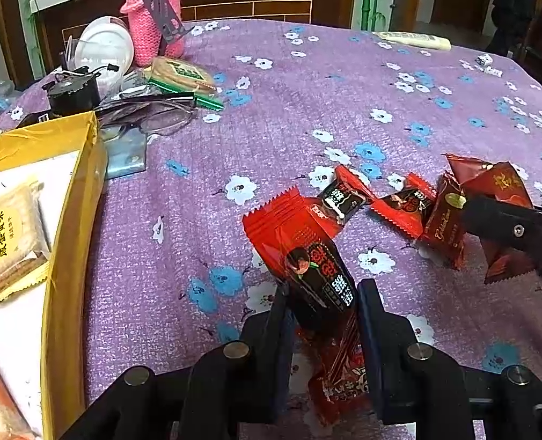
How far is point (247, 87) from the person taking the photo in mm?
350

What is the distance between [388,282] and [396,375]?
11.8 cm

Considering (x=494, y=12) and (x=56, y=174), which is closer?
(x=56, y=174)

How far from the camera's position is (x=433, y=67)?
16.37 inches

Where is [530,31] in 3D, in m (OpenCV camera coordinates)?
(2.365, -1.774, 1.979)

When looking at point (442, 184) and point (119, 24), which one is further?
point (119, 24)

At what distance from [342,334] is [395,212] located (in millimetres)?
121

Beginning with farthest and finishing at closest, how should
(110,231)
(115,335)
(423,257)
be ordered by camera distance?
1. (110,231)
2. (423,257)
3. (115,335)

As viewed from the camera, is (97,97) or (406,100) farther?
(406,100)

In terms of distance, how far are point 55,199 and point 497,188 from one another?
0.297 m

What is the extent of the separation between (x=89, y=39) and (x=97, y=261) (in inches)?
12.35

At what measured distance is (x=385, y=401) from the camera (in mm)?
63

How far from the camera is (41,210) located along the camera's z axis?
0.700 feet

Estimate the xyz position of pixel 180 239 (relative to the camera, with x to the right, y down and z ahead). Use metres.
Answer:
(-0.053, 0.011, 0.186)

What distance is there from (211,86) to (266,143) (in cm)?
11.3

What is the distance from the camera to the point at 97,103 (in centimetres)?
29.8

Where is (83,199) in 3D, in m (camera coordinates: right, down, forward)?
(-0.123, -0.011, 0.189)

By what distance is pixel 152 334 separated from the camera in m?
0.163

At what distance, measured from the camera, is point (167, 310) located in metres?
0.173

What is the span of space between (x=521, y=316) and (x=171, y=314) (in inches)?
8.22

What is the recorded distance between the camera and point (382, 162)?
0.854ft

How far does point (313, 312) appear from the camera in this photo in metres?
0.104

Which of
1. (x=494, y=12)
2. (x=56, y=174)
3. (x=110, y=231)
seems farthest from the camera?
(x=494, y=12)
